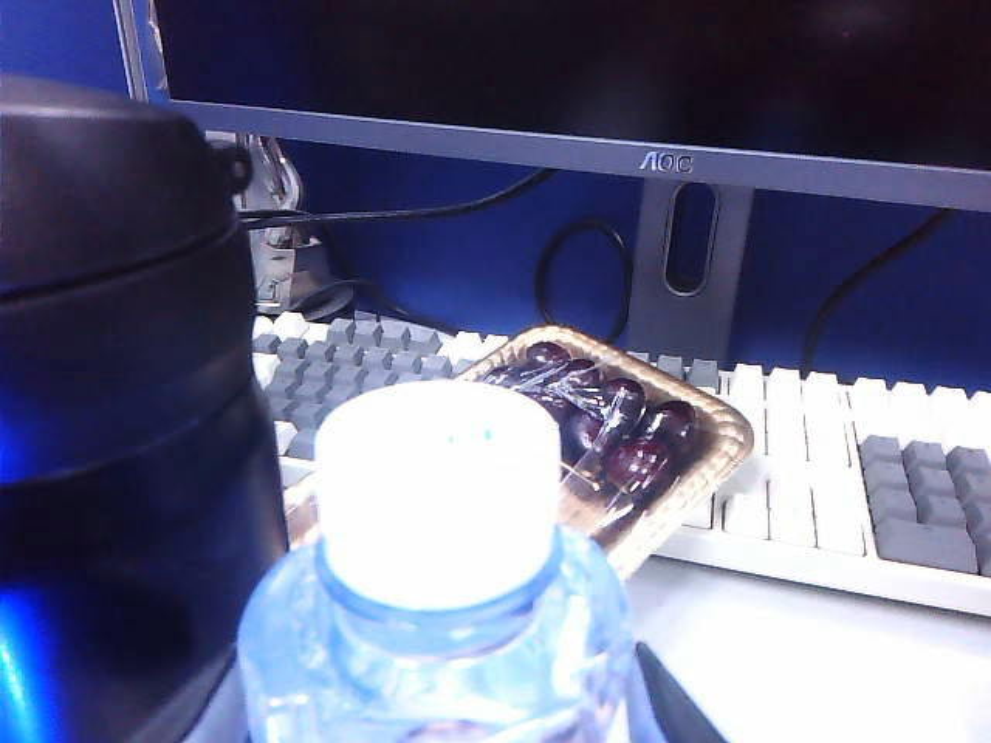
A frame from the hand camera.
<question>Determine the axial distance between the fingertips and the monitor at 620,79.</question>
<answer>Approx. 27.9cm.</answer>
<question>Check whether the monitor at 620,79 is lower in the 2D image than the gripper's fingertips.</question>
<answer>No.</answer>
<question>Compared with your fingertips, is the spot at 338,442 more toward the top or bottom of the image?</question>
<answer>Top.</answer>
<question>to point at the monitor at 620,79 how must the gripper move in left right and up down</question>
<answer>Right 5.5cm, then up 2.6cm.</answer>
